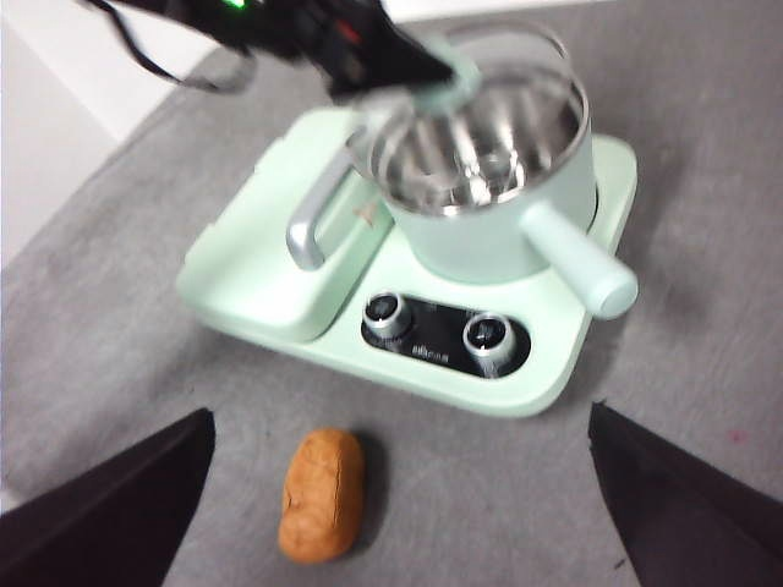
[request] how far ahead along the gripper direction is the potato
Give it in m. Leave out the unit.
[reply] 0.200
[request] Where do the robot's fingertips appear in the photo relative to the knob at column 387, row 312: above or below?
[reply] below
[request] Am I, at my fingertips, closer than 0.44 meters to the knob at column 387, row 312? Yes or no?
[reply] yes
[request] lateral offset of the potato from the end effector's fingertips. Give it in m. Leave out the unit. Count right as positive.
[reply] -0.052
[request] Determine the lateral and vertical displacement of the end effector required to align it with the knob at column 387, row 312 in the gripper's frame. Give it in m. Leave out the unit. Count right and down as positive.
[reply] (-0.011, +0.088)
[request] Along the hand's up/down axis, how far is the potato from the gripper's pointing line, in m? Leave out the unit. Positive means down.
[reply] +0.182
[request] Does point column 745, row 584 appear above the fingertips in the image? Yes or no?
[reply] no
